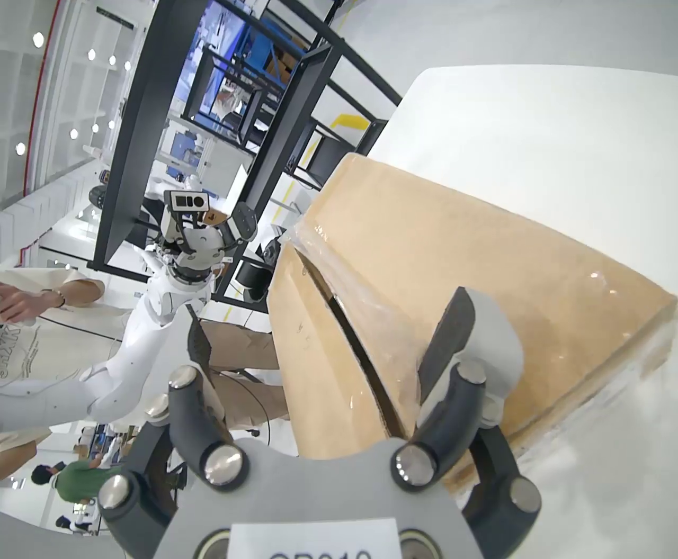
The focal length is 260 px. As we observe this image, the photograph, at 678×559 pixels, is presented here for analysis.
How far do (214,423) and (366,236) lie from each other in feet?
0.605

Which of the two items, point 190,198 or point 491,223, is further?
point 190,198

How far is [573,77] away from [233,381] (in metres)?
1.016

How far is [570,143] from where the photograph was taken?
9.95 inches

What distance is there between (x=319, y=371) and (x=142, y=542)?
168 millimetres

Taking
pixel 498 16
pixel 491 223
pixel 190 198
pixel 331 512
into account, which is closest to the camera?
pixel 331 512

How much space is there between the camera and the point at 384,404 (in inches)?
6.22

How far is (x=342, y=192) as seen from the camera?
287mm

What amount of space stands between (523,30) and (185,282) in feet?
5.305

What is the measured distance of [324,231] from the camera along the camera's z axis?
11.39 inches

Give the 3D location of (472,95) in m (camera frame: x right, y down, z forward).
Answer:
(0.231, -0.292, 0.382)

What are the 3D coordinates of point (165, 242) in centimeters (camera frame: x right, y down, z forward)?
(-22.8, -5.2, 35.8)

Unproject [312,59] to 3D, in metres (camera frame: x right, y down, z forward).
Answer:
(-0.043, -0.656, 0.726)

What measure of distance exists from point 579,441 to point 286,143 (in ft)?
2.407

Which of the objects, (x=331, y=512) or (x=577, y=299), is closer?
(x=331, y=512)

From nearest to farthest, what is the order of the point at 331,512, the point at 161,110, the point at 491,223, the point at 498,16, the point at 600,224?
the point at 331,512, the point at 491,223, the point at 600,224, the point at 161,110, the point at 498,16

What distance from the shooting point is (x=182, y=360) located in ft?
0.282

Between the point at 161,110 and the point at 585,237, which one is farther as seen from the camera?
the point at 161,110

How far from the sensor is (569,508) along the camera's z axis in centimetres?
18.1

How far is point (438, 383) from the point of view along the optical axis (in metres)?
0.078

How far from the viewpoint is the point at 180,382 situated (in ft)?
0.249

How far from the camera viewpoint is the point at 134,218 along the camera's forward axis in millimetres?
851

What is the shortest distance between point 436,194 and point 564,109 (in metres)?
0.254
